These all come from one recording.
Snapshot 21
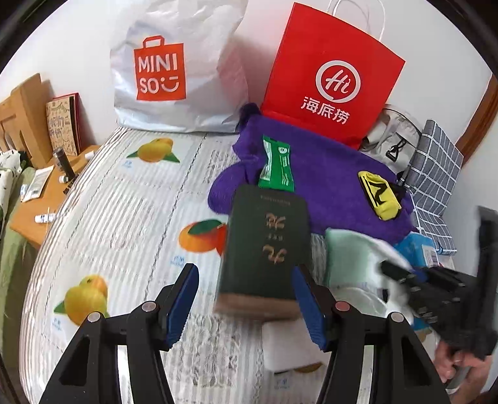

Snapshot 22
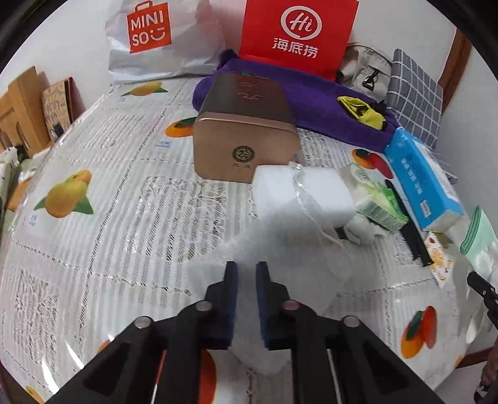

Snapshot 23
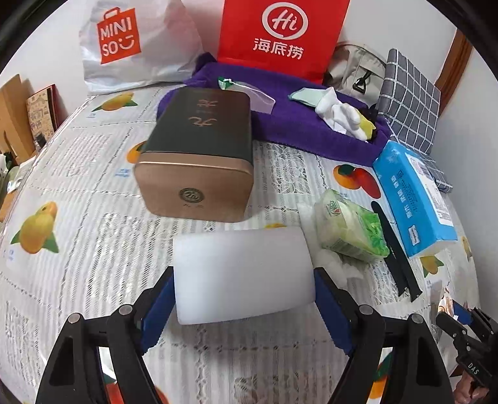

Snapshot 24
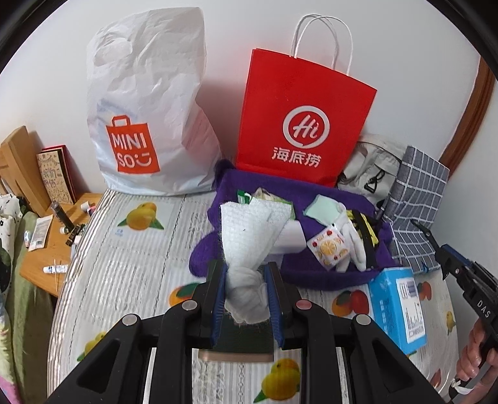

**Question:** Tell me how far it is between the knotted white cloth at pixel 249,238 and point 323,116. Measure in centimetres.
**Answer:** 28.0 cm

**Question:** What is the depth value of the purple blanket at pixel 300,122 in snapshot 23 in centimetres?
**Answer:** 21.7 cm

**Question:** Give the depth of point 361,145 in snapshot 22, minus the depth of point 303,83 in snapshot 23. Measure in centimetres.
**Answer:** -8.0 cm

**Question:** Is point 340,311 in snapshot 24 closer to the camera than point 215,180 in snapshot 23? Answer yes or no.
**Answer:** no

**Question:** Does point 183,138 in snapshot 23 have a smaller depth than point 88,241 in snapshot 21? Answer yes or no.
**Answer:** yes

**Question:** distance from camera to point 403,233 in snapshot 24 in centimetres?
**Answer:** 40.4 cm

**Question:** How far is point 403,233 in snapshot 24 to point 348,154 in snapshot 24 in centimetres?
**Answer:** 27.7 cm

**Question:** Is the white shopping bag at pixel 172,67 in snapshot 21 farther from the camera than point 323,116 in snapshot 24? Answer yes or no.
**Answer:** no

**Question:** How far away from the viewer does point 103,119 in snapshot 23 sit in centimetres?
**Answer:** 22.3 cm

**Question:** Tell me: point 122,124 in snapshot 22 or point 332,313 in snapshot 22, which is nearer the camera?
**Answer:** point 332,313 in snapshot 22

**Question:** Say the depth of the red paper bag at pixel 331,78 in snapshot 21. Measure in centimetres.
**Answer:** 27.2 cm

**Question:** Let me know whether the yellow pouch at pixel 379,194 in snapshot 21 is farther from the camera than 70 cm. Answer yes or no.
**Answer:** no

